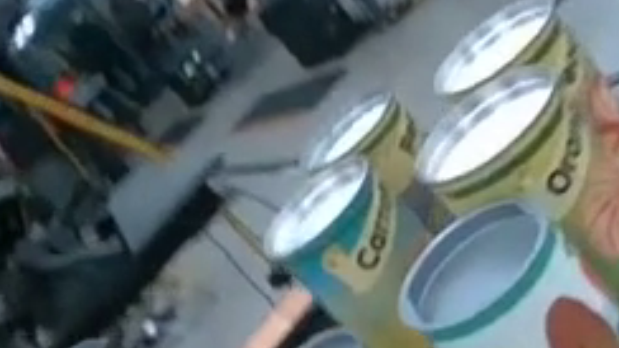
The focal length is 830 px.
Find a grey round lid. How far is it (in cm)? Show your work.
Location: (501, 36)
Edges: (435, 86), (555, 1)
Size in the image = sqrt((555 - 435)^2 + (86 - 1)^2) = 147 px
True size ≈ 6.8 cm
Depth = focal length * true size / size in the image = 830 * 6.8 / 147 = 38.4 cm
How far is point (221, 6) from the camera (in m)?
4.543
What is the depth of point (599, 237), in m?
0.328
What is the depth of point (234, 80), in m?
4.638
